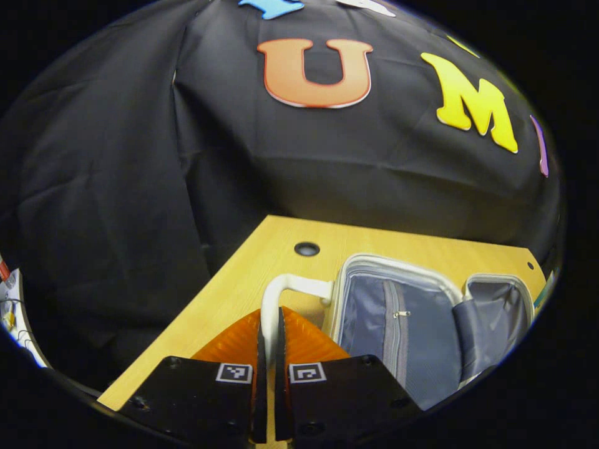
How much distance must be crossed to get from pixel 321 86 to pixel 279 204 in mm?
353

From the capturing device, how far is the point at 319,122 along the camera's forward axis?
1.271ft

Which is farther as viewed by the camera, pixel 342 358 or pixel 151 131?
pixel 151 131

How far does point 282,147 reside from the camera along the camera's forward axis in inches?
16.85

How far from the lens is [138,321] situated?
14.13 inches

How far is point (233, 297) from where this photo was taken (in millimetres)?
229

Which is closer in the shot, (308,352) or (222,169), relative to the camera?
(308,352)

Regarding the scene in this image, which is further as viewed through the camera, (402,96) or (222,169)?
(222,169)

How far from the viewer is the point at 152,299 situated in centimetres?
38.9

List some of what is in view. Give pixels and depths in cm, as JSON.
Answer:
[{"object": "case", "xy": [402, 318], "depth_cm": 17.8}]

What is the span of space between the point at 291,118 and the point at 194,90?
281mm

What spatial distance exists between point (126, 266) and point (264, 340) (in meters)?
0.448

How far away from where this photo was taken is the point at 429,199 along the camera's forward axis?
1.350 feet

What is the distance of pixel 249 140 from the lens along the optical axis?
42.8 centimetres

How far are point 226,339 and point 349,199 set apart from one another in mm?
427

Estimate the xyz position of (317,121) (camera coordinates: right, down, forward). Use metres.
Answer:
(0.048, -0.259, 0.387)

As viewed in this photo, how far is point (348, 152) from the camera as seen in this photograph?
1.336 ft

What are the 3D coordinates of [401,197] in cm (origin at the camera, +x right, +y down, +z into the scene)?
(24.6, -7.1, 42.8)
